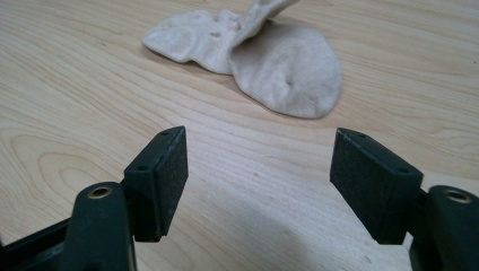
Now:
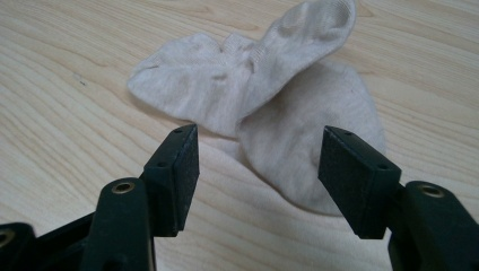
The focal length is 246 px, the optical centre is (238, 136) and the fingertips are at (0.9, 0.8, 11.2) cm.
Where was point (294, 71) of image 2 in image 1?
[264, 14]
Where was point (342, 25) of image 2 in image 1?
out of view
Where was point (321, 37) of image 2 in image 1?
out of view
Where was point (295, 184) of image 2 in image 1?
[273, 97]
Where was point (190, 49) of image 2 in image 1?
[192, 18]
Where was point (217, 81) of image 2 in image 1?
[213, 37]
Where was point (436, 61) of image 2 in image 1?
[380, 31]
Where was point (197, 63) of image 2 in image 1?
[197, 26]
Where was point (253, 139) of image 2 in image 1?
[241, 71]
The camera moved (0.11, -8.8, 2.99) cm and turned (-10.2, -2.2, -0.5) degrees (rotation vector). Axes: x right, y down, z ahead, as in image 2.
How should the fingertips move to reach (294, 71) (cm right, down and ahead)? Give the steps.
Match in image 1: (264, 14)
Lens distortion: small
Corrected for the turn = (264, 14) rotated by (10.2, 2.2, 0.5) degrees = (279, -47)
Parallax in y = -47 − 71 = -118 px
Pixels from centre = -47 − 136 = -183 px
Depth = (focal length × move down − pixels from centre × move ahead) / parallax = (246 × (-8.8) − (-183) × 2.99) / (-118) = (-2164.8 − (-547.17)) / (-118) = -1617.63 / (-118) = 13.7 cm
Right of the camera = (x − centre x) × depth / focal length = (294 − 238) × 13.7 / 246 = 3.1 cm
Down from the camera = (y − centre y) × depth / focal length = (71 − 136) × 13.7 / 246 = -3.6 cm
Offset = (right, down, depth) − fingertips = (3.1, -3.6, 13.7) − (0.9, 0.8, 11.2) = (2.2, -4.4, 2.5) cm
Would the fingertips close on that exact spot? no
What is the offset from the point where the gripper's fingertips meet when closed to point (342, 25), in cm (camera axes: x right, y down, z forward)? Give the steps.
Match in image 1: out of view, so can't triangulate
Depth by eye ≈ 13.1 cm
Right of the camera = (x − centre x) × depth / focal length = (342 − 238) × 13.1 / 246 = 5.5 cm
Down from the camera = (y − centre y) × depth / focal length = (25 − 136) × 13.1 / 246 = -5.9 cm
Offset = (right, down, depth) − fingertips = (5.5, -5.9, 13.1) − (0.9, 0.8, 11.2) = (4.6, -6.7, 1.9) cm
Would the fingertips close on that exact spot? no
